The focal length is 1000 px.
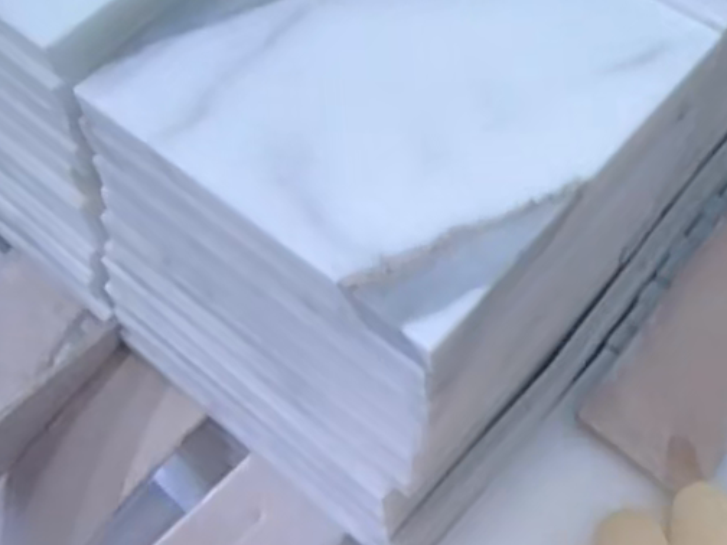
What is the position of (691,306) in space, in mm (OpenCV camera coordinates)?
(96, 10, 287)

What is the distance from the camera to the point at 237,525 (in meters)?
0.270

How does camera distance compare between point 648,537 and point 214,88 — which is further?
point 648,537

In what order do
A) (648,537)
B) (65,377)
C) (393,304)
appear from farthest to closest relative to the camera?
(65,377) > (648,537) > (393,304)

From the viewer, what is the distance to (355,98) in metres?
0.210

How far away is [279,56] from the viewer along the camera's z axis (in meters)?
0.219

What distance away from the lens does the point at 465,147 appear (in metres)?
0.202

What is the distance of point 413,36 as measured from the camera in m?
0.218

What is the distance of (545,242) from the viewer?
0.196m

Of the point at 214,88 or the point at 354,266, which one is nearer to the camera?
the point at 354,266

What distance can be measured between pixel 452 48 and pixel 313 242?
0.057 metres

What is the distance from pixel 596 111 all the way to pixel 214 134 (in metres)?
0.079

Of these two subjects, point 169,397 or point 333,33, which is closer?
point 333,33

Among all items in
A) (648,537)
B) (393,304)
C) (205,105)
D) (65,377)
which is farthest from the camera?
(65,377)

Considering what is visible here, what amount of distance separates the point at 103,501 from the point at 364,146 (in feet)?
0.482

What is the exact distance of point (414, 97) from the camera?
20.9cm

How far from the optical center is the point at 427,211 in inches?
7.66

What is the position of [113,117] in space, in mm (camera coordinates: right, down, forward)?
(-53, -33, 215)

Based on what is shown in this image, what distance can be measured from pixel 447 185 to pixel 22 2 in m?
0.102

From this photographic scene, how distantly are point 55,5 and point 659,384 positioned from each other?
0.181 meters

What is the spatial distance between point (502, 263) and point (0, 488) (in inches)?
7.54

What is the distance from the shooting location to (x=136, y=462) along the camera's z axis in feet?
0.951

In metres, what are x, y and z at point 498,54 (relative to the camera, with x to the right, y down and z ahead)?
(0.029, -0.047, 0.214)
